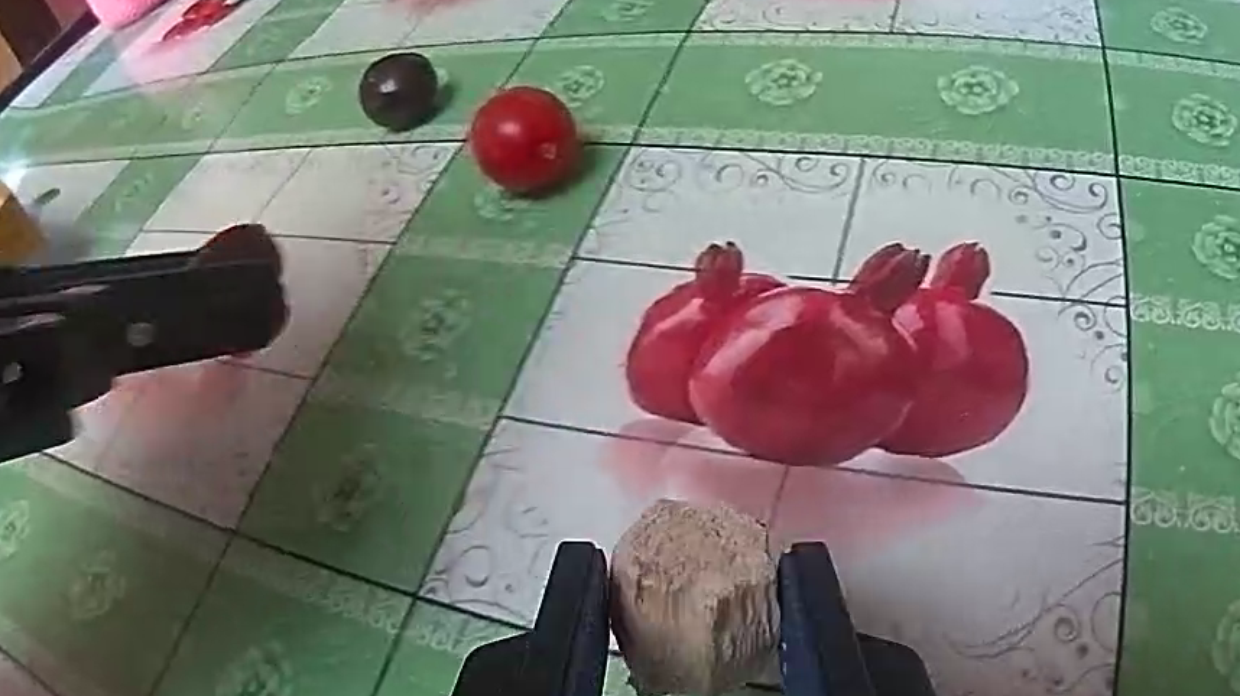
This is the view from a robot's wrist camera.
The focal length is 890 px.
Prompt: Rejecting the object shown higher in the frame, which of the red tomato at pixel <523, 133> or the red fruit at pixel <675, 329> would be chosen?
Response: the red fruit

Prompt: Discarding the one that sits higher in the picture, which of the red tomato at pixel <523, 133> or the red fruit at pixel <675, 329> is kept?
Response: the red fruit

